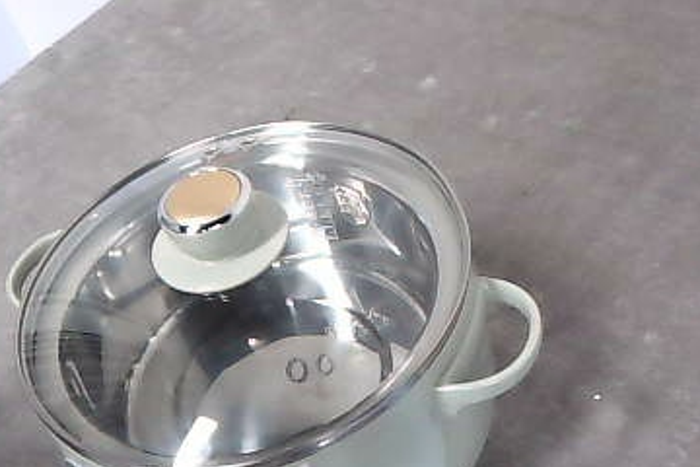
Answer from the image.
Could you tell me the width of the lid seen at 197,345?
234 millimeters.
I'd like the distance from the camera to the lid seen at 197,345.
544 millimeters.
